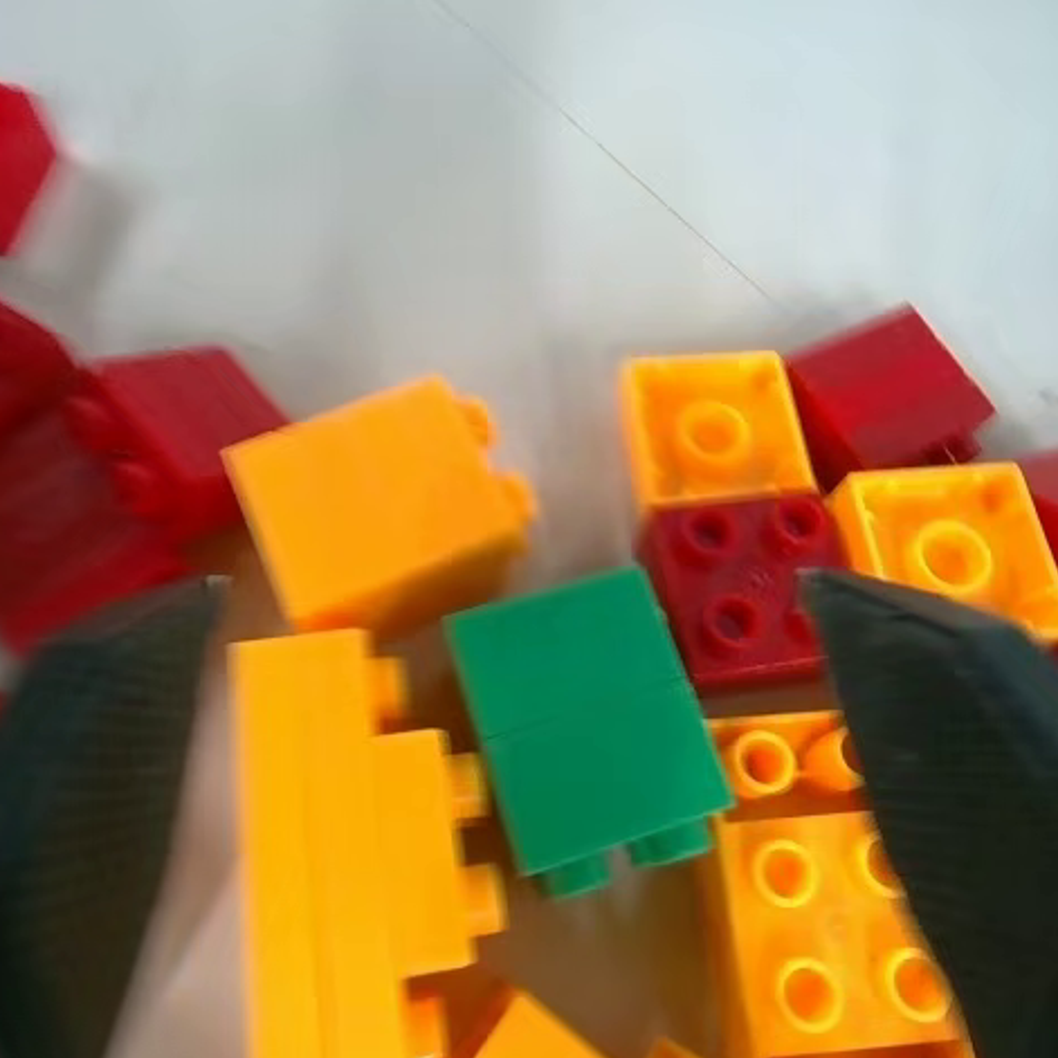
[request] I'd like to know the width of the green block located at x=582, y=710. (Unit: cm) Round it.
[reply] The green block located at x=582, y=710: about 3 cm.
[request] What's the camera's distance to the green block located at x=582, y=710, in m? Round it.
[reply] Approximately 0.12 m.
